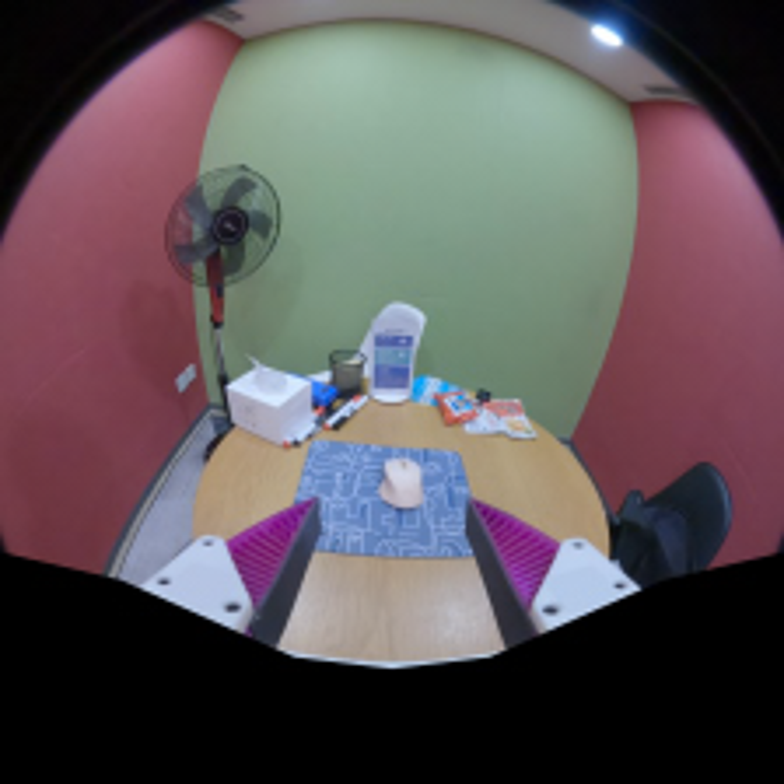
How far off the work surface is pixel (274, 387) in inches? Its height is 4.2 in.
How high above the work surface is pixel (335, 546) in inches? It's 0.0 in up.
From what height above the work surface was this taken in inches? It's 15.9 in up.
